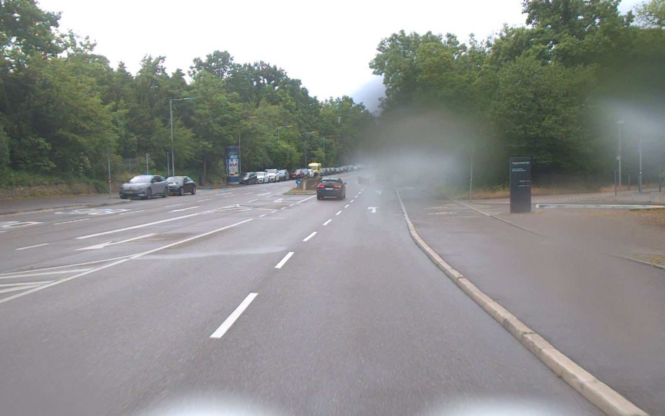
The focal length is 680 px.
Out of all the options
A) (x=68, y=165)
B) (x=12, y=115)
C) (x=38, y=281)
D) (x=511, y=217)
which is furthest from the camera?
(x=68, y=165)

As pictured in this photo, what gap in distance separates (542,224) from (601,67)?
95.7 feet

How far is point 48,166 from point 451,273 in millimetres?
39147

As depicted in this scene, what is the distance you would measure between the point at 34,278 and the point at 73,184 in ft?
129

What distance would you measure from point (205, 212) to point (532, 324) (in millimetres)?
25764

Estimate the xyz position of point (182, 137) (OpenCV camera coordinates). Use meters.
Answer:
(-14.56, -6.52, 66.15)

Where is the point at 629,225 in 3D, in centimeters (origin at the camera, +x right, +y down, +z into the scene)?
(858, 48, 1935)

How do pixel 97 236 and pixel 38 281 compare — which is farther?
pixel 97 236

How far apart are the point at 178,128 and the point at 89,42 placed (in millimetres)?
16147

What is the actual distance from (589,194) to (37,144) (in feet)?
115

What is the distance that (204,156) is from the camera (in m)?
76.4

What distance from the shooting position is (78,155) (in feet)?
161

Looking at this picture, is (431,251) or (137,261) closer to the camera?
(137,261)

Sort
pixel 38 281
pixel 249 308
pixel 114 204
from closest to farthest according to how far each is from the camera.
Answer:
pixel 249 308, pixel 38 281, pixel 114 204

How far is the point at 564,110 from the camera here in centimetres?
4123

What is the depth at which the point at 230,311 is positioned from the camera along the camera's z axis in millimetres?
8529

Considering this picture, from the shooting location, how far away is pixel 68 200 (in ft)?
128

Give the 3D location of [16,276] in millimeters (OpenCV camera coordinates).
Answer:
(-5289, 1085, 11473)

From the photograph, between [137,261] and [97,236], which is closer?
[137,261]

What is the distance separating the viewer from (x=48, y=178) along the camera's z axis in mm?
45523

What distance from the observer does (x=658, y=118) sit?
20188 mm

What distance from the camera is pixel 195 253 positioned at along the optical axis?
15.5m

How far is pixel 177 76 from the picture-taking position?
239 feet
